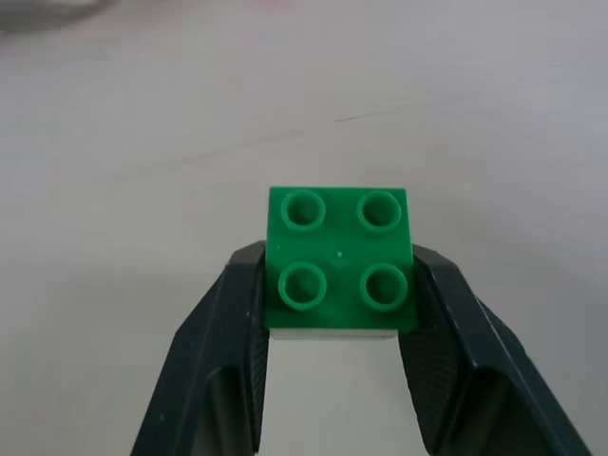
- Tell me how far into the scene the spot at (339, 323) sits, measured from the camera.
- 76 millimetres
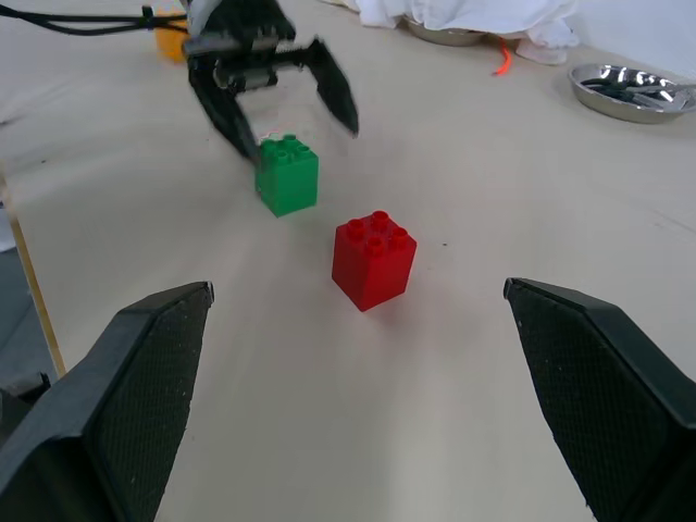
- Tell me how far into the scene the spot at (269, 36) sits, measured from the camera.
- 268 millimetres
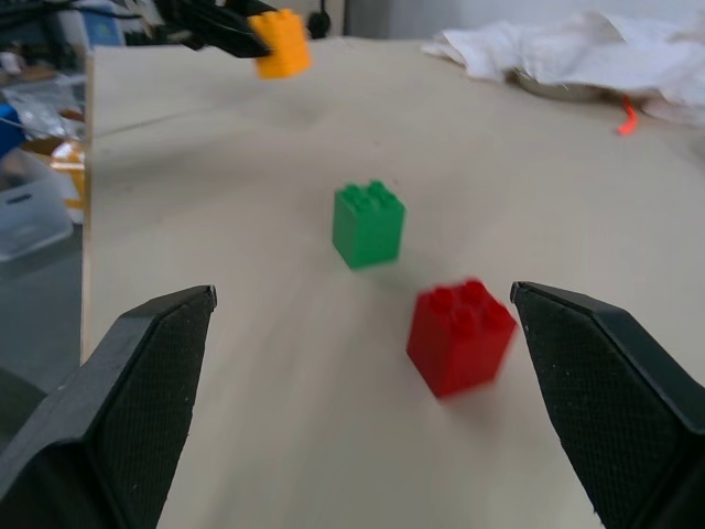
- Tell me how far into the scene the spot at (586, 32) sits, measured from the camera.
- 578 millimetres
